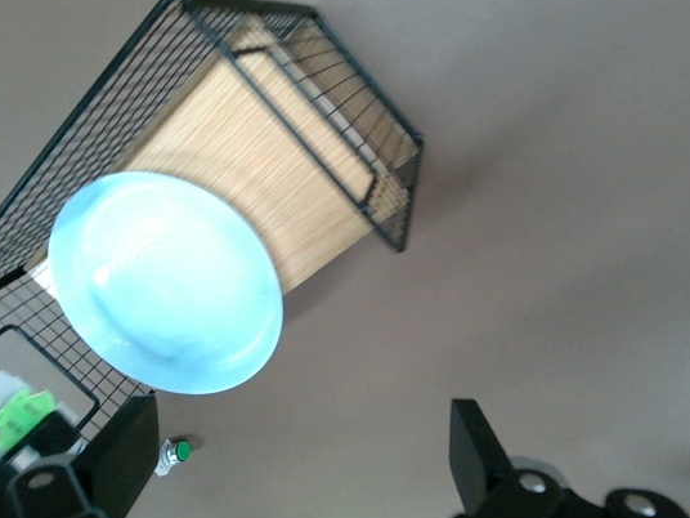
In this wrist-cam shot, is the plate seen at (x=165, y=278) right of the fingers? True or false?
false
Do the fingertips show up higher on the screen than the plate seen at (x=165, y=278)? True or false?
false
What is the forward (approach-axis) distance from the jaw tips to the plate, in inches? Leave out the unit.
8.4
